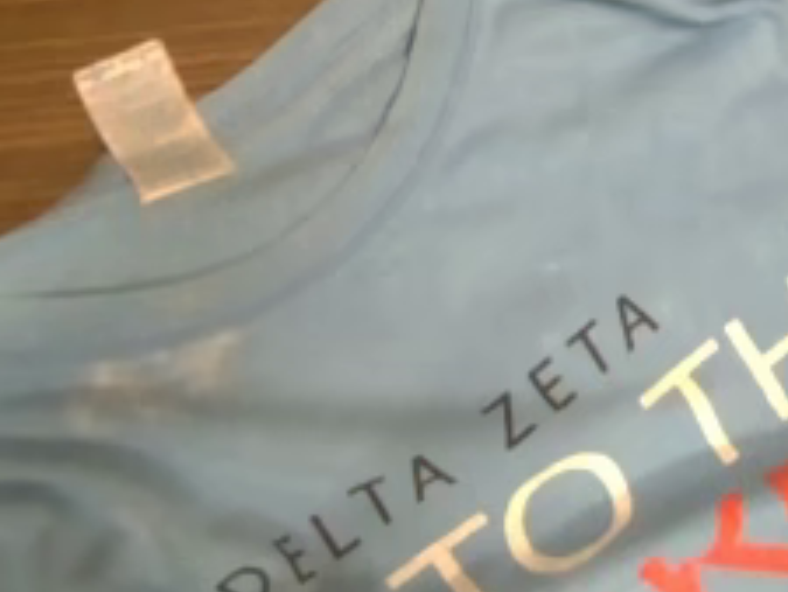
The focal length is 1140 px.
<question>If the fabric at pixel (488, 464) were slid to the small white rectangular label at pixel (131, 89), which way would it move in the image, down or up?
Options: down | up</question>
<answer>up</answer>
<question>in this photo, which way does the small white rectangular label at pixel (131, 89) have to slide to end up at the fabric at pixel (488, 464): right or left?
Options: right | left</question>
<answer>right</answer>
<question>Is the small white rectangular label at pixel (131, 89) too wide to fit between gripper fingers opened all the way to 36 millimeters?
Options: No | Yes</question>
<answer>No</answer>
